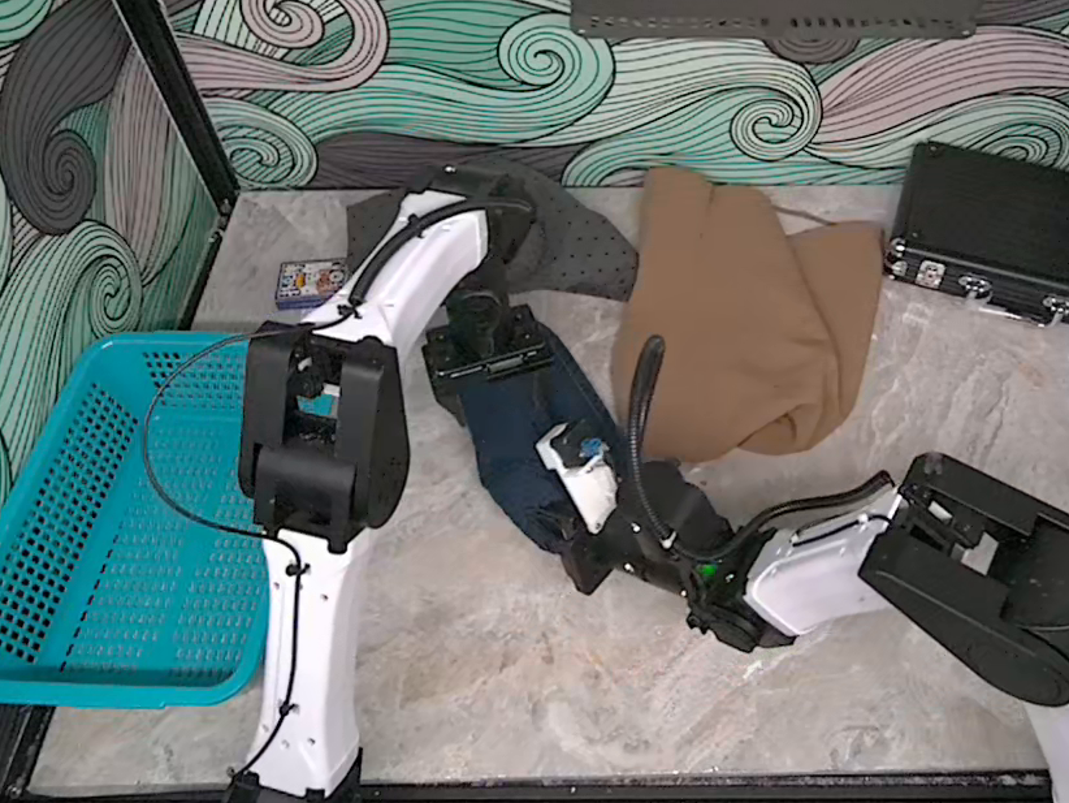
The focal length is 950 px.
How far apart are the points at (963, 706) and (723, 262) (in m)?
0.525
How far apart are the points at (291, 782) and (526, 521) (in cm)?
30.4
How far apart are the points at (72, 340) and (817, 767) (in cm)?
81.4
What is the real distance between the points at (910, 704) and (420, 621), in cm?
44.9
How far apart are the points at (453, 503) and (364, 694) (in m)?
0.193
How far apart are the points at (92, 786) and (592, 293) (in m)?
0.662
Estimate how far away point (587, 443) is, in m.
0.796
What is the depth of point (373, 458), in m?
0.585
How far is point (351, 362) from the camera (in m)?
0.578
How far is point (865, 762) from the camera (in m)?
0.806
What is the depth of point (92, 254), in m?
0.987
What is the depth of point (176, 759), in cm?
80.6
